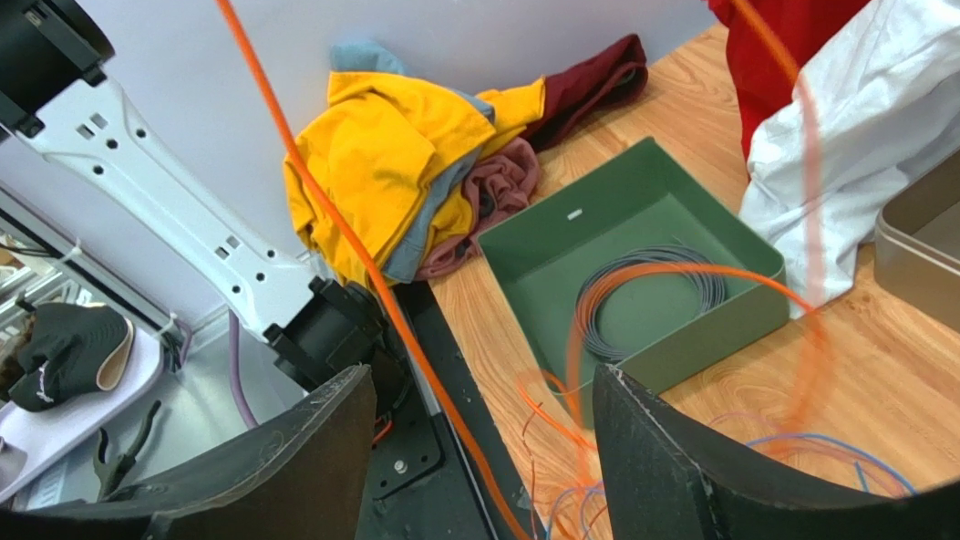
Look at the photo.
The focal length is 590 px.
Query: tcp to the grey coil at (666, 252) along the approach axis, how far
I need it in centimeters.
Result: 28.6
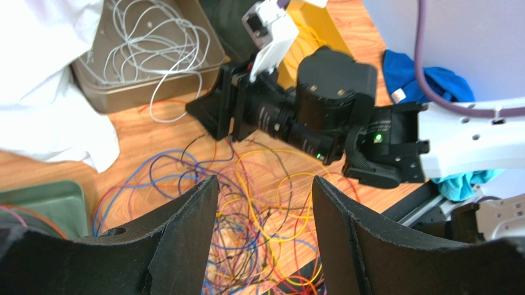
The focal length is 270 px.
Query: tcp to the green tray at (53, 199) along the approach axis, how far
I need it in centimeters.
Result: 5.8
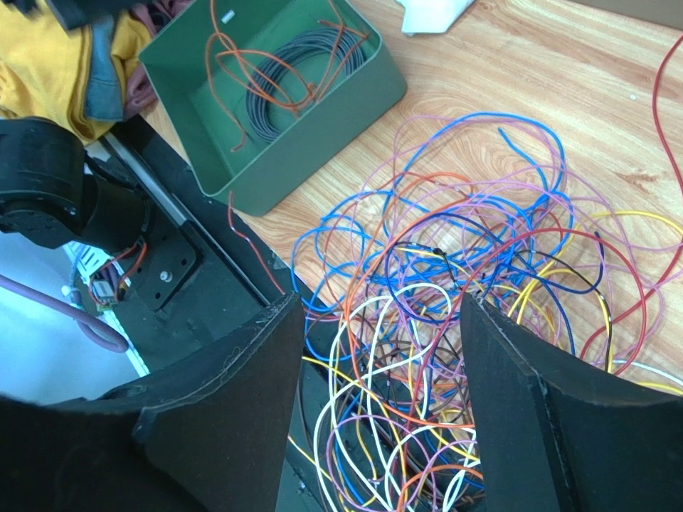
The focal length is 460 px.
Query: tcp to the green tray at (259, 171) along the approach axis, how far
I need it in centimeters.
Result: 19.8
